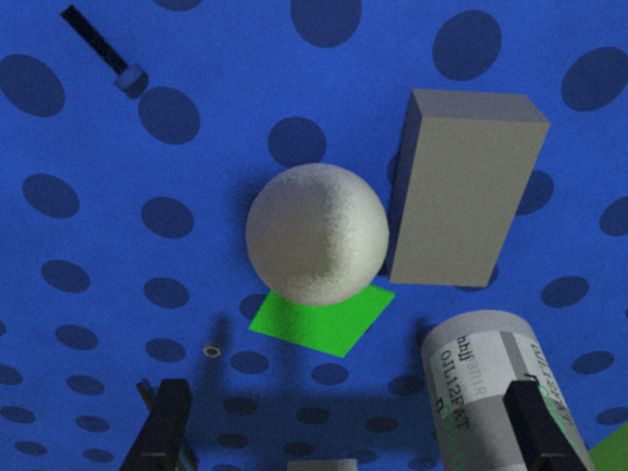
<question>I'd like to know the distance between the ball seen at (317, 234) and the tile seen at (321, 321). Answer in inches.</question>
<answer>4.4 in</answer>
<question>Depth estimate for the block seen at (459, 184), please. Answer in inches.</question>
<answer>6.5 in</answer>
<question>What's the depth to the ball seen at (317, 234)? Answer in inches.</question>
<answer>5.9 in</answer>
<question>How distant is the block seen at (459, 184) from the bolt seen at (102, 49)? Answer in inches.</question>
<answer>5.4 in</answer>
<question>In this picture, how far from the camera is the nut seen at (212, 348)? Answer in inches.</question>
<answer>10.4 in</answer>
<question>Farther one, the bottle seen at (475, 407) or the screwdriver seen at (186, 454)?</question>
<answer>The screwdriver</answer>
